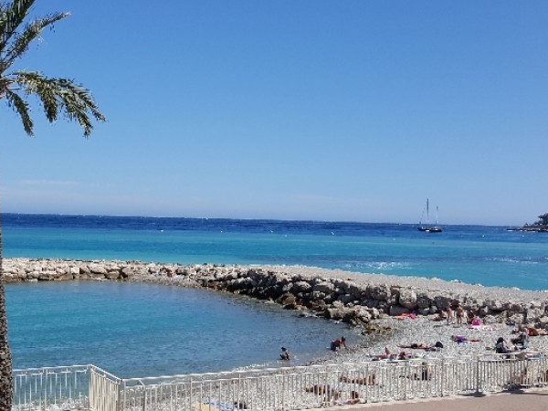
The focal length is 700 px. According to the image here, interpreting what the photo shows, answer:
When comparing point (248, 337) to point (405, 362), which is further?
point (248, 337)

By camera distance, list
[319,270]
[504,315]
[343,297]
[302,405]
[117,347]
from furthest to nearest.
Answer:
[319,270] → [343,297] → [504,315] → [117,347] → [302,405]

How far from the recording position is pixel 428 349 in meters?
25.0

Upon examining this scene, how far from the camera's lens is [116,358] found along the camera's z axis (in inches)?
927

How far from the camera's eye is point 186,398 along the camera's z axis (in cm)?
1521

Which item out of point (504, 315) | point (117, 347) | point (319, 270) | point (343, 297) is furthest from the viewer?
point (319, 270)

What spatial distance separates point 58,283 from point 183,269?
965cm

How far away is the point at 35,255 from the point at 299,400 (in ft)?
214

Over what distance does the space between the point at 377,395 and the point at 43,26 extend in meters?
9.98

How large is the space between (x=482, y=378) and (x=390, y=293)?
19.9 m

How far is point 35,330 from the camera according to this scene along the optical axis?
94.7 ft

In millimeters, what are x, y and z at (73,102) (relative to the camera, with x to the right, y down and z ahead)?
(-3499, -1794, 11994)

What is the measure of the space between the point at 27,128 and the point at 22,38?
2.77 m

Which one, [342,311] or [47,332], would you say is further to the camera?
[342,311]

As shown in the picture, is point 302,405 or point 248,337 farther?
point 248,337

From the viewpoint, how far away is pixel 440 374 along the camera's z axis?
1551 centimetres

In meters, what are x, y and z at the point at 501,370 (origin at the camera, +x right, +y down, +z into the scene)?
(5.13, 3.72, 16.07)

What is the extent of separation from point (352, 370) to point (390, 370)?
1.21 metres

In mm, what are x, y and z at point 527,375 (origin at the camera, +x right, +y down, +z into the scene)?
(5763, 3885, 16259)

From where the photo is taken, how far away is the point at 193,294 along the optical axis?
44.6 m

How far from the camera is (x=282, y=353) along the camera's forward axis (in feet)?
80.2

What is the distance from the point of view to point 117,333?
1129 inches

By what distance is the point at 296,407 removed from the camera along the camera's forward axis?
14074 mm
